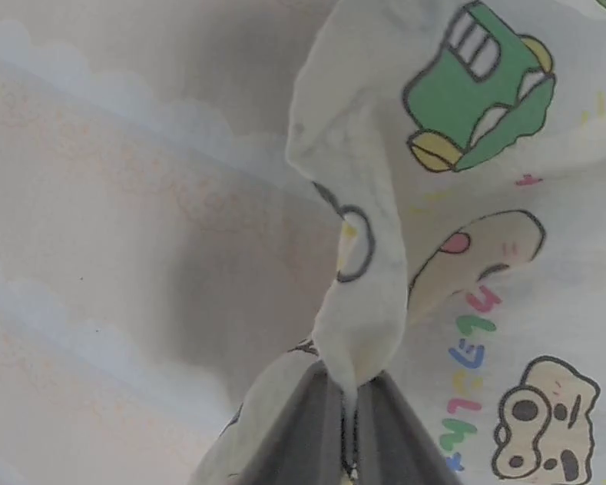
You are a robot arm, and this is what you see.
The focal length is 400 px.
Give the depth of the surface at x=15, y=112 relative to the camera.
~12.4 cm

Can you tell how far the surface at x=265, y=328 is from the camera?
~12.6 cm

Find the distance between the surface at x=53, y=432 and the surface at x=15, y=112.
~11.6 cm

